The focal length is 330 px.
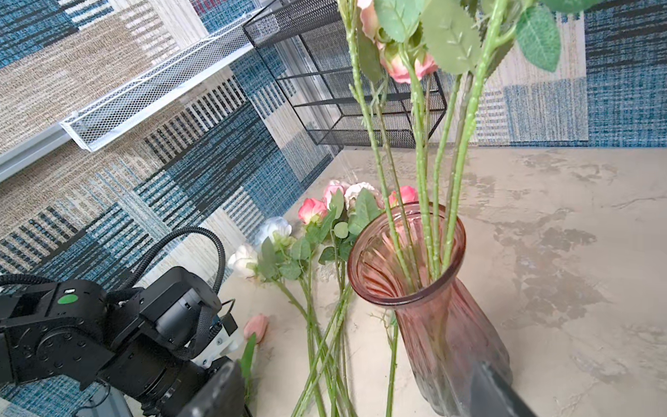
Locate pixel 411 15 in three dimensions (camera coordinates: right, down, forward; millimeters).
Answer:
(52, -119, 211)

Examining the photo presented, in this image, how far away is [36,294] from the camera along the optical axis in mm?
332

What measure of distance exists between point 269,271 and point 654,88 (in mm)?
690

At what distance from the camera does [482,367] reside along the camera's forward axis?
0.087 meters

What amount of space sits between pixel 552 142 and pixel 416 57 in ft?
1.667

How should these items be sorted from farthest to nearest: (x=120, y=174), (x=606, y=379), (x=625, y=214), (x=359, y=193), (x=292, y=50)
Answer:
(x=292, y=50) → (x=120, y=174) → (x=359, y=193) → (x=625, y=214) → (x=606, y=379)

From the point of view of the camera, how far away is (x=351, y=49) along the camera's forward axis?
241mm

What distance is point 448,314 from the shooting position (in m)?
0.262

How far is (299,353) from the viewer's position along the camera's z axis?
0.520m

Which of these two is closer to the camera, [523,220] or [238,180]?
[523,220]

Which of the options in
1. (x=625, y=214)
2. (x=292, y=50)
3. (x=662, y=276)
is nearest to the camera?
(x=662, y=276)

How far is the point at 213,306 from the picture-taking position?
37.4 centimetres

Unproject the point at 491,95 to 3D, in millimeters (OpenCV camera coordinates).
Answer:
(304, -203, 607)

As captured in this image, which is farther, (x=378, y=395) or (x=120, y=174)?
(x=120, y=174)

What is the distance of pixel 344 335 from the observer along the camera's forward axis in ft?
1.644

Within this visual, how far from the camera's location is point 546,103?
549 millimetres

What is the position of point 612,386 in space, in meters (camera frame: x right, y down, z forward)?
(0.269, 0.160, 0.306)

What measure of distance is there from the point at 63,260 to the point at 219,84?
17.35 inches

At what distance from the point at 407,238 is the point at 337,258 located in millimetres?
330

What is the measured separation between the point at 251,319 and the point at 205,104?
453 millimetres

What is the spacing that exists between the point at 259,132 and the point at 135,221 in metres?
0.333

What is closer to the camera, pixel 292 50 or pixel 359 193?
pixel 359 193

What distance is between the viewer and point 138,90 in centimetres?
63.9
